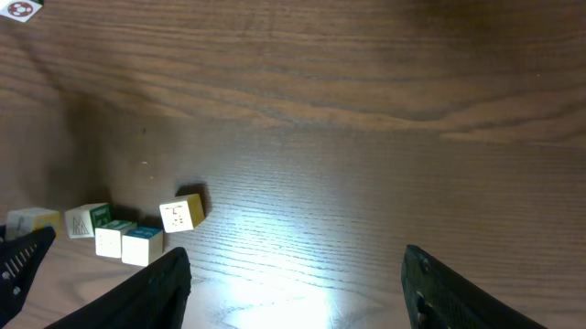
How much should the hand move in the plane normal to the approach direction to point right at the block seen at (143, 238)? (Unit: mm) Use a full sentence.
In the gripper's frame, pointing the fingers straight at the block seen at (143, 238) calls for a shift of 152 mm left and 126 mm down.
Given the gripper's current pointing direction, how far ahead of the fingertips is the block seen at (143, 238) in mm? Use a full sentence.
Along the gripper's pointing direction, the block seen at (143, 238) lies ahead of the fingertips by 171 mm.
